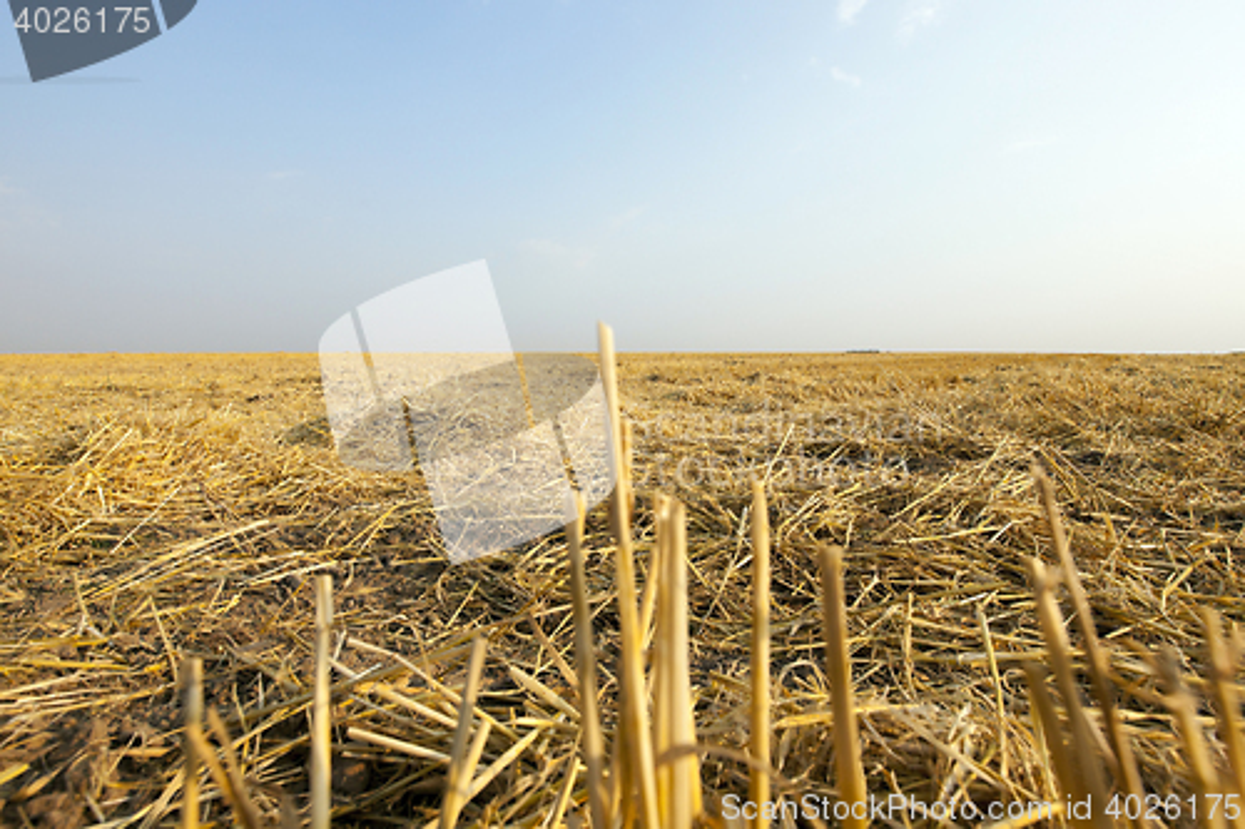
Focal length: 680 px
what depth is the dry straw at pixel 842,690 at
Round it.
Answer:
Approx. 24 cm
how far apart the dry straw at pixel 842,690 and the cut wheat stalk at pixel 1091,648
Round it.
Answer:
Approx. 9 cm
Range to the cut wheat stalk at pixel 1091,648? Round it.
Answer:
Approx. 24 cm
